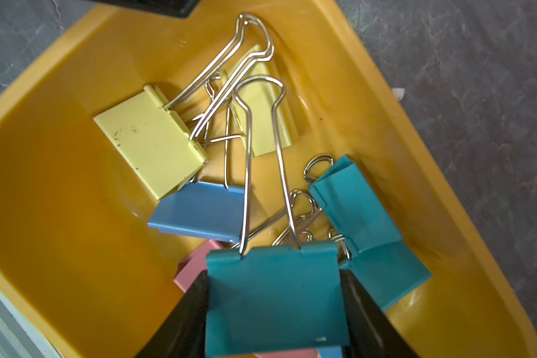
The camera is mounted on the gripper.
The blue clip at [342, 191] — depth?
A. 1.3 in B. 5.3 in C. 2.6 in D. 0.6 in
B
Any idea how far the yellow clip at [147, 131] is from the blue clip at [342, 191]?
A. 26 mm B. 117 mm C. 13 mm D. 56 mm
B
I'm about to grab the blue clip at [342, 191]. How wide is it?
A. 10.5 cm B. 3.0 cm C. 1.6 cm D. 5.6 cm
B
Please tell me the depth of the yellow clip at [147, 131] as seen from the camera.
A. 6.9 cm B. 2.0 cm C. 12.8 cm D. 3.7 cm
C
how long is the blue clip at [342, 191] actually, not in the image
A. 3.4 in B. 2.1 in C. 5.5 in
B
